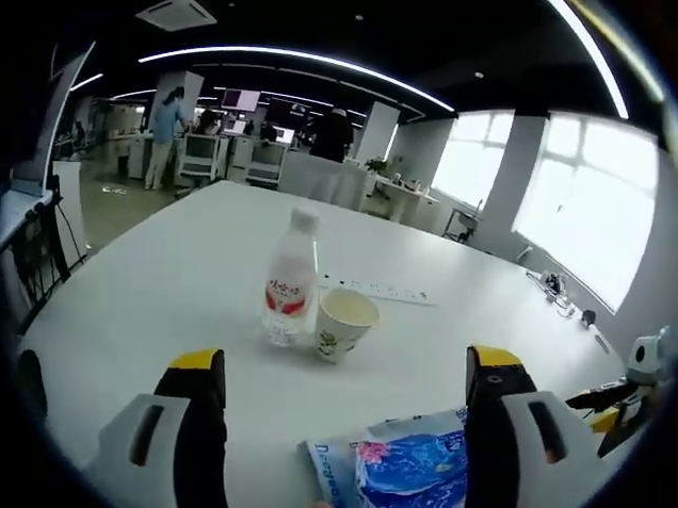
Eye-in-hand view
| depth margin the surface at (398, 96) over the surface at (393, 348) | 3866 mm |
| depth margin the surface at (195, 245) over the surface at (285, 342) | 130 mm |
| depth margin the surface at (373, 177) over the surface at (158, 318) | 3145 mm |
